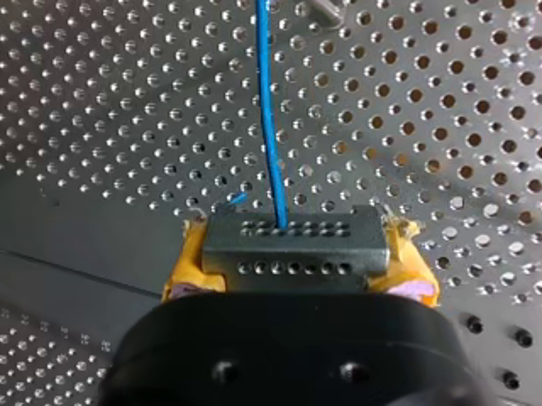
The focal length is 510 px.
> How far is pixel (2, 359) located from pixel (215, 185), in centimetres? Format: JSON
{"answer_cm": 26.4}
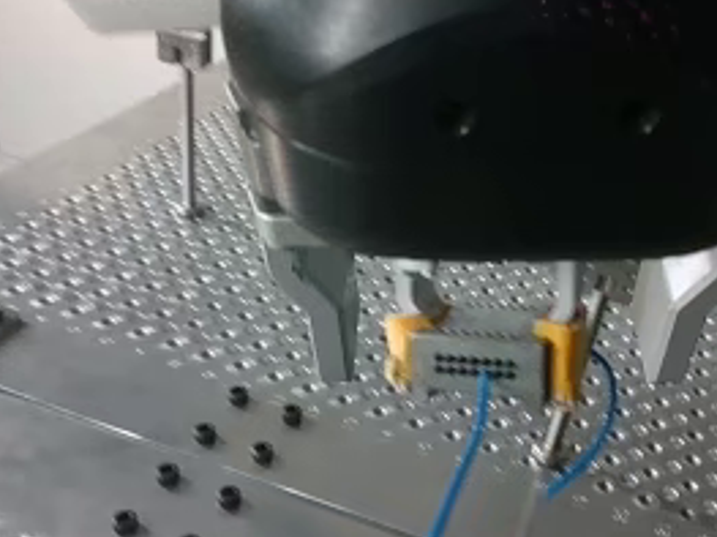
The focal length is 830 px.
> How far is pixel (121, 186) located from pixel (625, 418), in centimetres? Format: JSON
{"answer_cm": 37.8}
